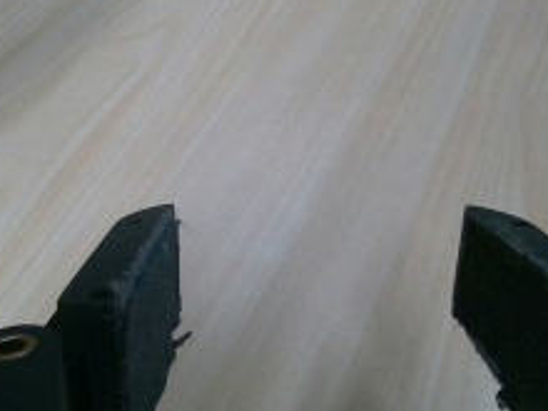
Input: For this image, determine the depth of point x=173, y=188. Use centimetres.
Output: 18.5 cm
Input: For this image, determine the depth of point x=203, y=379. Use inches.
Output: 5.7 in
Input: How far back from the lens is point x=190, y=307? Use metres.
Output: 0.158 m
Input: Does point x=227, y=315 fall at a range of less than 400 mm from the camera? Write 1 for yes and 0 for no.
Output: 1
